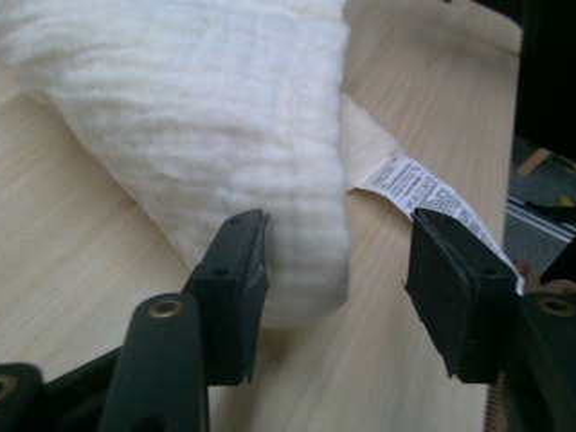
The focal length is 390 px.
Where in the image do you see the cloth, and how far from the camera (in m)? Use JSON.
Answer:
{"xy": [216, 117], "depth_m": 0.135}

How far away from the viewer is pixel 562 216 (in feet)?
3.924

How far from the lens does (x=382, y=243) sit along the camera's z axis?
0.561 ft

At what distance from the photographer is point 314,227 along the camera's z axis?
9.3 centimetres

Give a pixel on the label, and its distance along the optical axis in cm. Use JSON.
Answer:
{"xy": [423, 189], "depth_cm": 18.6}

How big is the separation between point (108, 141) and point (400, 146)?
14.3cm

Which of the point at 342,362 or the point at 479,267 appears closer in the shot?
the point at 479,267

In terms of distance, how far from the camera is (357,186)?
0.184 metres

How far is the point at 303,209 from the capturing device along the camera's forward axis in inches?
3.67

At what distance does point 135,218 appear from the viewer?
15.1 centimetres

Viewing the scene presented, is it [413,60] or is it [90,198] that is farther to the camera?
[413,60]

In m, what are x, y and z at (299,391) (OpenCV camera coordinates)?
(0.004, 0.057, 0.127)

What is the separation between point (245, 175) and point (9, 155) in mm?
103

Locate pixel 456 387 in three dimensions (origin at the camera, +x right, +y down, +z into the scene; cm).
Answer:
(6.1, 6.3, 13.9)

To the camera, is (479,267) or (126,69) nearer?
(479,267)

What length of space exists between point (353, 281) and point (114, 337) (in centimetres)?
8.8

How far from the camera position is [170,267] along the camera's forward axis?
0.141 metres

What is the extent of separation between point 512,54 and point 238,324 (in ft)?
1.213

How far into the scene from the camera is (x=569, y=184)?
1369 millimetres
